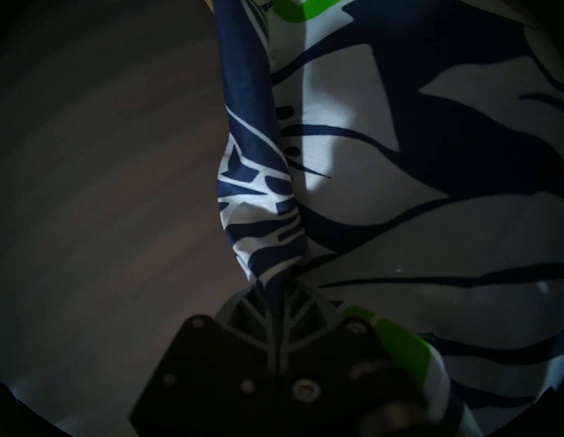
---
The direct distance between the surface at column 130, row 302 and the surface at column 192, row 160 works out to 49.5 cm.
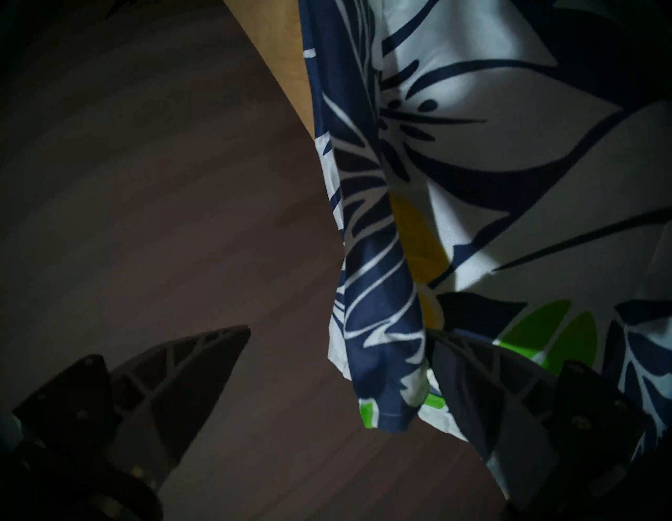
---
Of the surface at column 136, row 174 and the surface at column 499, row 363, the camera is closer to the surface at column 499, row 363.
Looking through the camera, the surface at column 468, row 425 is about 7.4 cm away.
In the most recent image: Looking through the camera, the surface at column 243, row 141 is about 72.8 cm away.
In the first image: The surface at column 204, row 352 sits 6.2 cm from the camera.
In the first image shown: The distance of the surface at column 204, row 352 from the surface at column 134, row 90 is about 79.5 cm.
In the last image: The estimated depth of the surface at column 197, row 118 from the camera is 66.6 cm.
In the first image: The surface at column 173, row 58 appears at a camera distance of 62.8 cm.
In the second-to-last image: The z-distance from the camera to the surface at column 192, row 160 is 70.2 cm.
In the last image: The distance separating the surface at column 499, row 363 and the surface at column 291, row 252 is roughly 72.0 cm.
